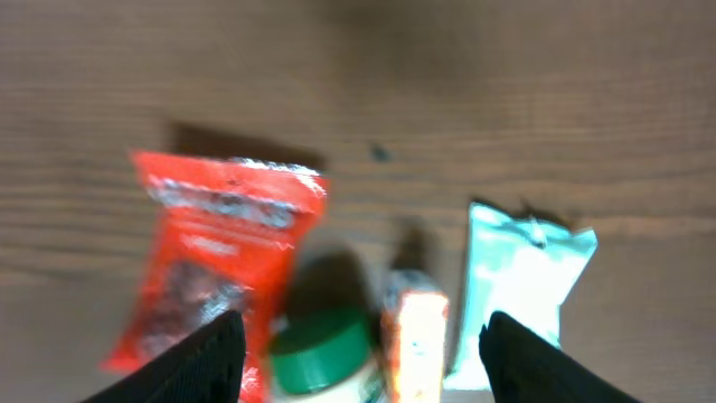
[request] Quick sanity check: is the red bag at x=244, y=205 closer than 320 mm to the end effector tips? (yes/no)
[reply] Yes.
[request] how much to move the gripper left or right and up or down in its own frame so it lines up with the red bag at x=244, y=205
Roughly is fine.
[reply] 0.07 m to the left, then 0.03 m down.
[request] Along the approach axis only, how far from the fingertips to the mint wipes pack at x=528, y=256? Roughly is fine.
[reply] 0.13 m.
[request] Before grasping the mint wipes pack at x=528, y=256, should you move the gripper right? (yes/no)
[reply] Yes.
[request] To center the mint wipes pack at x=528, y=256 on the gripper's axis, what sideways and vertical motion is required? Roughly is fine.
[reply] 0.11 m to the right, then 0.07 m down.
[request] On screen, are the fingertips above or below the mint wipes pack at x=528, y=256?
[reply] Below.
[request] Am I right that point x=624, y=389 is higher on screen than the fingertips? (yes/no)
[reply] No.
